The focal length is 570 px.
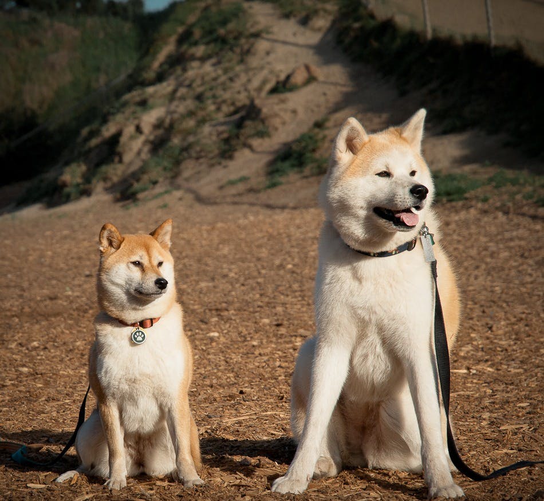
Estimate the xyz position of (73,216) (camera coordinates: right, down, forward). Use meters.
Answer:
(-5.92, -1.00, 17.06)

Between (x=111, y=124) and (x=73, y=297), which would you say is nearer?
(x=73, y=297)

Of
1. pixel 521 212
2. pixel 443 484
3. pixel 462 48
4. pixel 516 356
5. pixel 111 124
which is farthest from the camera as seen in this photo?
pixel 111 124

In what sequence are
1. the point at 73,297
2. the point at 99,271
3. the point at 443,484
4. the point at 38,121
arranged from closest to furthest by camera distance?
1. the point at 443,484
2. the point at 99,271
3. the point at 73,297
4. the point at 38,121

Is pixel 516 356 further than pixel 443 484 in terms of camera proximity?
Yes

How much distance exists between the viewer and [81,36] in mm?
35531

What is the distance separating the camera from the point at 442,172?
12.2 metres

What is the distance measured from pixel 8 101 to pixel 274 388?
111ft

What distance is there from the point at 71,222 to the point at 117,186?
4556mm

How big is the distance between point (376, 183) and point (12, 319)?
541 cm

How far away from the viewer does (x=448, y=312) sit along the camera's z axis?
3.05 m

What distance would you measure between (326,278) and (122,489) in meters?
1.45

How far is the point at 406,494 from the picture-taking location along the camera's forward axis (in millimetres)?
2781

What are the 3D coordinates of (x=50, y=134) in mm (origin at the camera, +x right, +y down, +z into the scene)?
(-12158, -6370, 31500)

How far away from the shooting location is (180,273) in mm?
8781

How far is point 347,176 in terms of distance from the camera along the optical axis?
9.30 ft

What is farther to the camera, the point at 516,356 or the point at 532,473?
the point at 516,356

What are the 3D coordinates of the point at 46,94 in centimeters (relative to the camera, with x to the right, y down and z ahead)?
(-1320, -911, 3359)

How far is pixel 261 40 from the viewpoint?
2308cm

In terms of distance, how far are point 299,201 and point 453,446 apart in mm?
10367

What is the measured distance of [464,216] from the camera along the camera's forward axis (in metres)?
9.84

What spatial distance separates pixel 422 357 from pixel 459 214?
7.82 m

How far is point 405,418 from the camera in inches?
116
